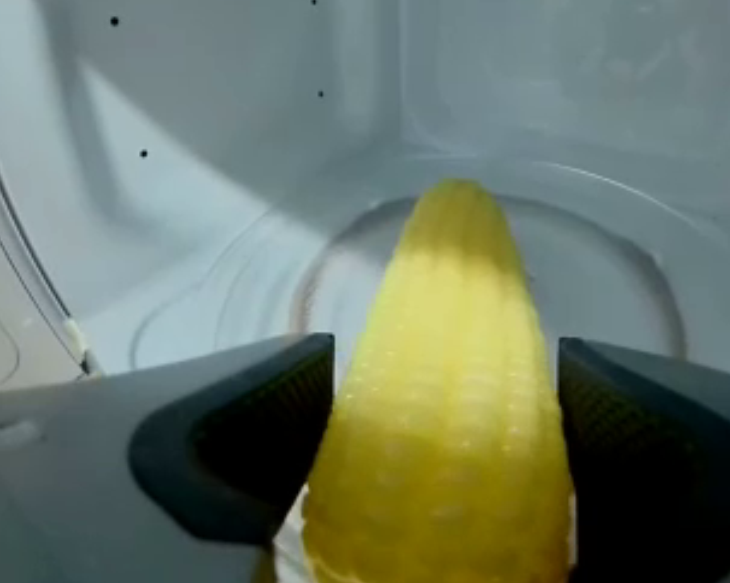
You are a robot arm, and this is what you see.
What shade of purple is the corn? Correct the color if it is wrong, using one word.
Yellow
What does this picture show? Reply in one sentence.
A gripper with two dark jaws is holding an ear of yellow corn inside what looks like a white microwave with a round glass turntable.
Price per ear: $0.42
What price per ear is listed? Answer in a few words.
$0.42 per ear
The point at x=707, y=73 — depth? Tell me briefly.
Looks like 12 centimeters.
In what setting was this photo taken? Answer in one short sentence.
It was taken looking into the white interior of what appears to be a microwave.
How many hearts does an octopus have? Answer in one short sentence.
An octopus has three hearts.
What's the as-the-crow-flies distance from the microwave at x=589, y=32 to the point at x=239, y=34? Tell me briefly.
Just about 21 centimeters.
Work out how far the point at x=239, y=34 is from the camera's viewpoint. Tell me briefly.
Maybe 17 centimeters.
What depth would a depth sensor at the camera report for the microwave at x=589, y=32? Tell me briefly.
15 centimeters.
